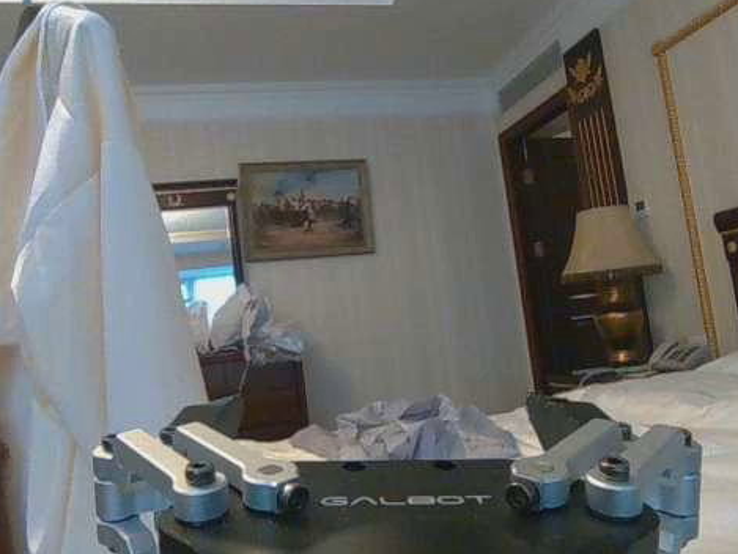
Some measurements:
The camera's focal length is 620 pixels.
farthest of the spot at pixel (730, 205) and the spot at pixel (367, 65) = spot at pixel (367, 65)
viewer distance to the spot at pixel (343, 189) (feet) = 13.0
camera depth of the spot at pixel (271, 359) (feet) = 10.5
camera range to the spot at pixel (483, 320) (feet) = 13.5
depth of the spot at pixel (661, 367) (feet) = 8.2
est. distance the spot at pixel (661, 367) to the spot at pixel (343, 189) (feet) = 7.2
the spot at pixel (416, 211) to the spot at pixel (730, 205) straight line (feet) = 6.4
